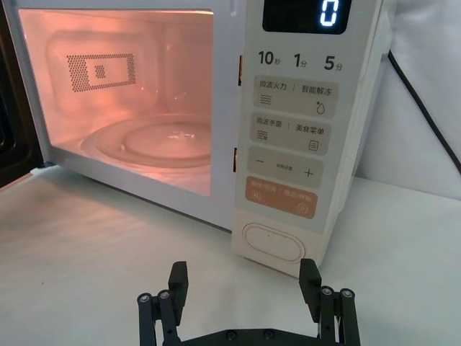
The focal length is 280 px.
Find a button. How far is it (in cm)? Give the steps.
Position in the image: (274, 243)
Opposite edges: (243, 230), (304, 255)
Size in the image = √((304 - 243)² + (255 - 230)²) = 66 px
Physical size ≈ 5.6 cm
Distance from the camera = focal length · physical size / size in the image = 280 · 5.6 / 66 = 23.8 cm
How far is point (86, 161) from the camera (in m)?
0.395
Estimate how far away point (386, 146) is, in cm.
45.5
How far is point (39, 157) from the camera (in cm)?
43.9
